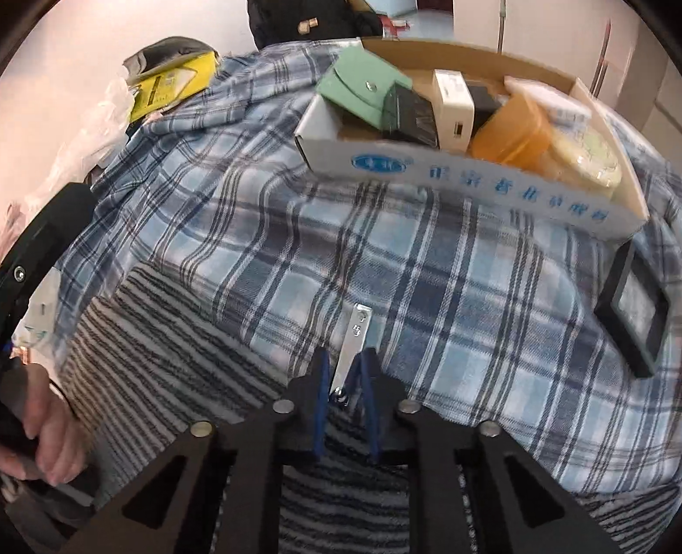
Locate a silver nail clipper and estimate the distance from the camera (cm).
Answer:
[352,344], 12.6 cm

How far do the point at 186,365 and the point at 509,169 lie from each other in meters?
0.197

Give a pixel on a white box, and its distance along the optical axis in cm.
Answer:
(455, 105), 12.6 cm

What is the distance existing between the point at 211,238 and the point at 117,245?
142mm

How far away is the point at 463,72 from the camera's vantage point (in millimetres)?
194

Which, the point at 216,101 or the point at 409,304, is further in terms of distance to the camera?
the point at 216,101

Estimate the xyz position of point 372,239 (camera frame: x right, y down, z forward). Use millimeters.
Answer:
(18, -21, 148)

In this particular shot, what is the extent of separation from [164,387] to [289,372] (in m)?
0.071

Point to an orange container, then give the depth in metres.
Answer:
[511, 131], 0.114 metres

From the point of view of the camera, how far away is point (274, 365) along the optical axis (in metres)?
0.131

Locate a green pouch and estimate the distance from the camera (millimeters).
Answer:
[359,92], 164 millimeters

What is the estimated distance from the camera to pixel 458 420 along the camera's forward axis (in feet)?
0.347

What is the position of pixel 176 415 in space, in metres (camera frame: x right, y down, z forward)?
(-0.081, 0.068, 0.101)

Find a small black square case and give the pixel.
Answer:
(633, 309)

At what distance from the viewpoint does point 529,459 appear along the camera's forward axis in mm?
45

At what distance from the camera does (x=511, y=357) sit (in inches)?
4.39

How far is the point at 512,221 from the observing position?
0.136 meters

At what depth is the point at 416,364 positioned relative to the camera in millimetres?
121

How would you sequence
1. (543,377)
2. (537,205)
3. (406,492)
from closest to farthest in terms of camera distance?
1. (406,492)
2. (543,377)
3. (537,205)

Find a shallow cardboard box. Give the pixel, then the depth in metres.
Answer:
(472, 179), 0.128 metres

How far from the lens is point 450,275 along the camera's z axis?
13.4cm

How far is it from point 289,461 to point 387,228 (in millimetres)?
126

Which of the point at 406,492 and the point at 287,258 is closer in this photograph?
the point at 406,492
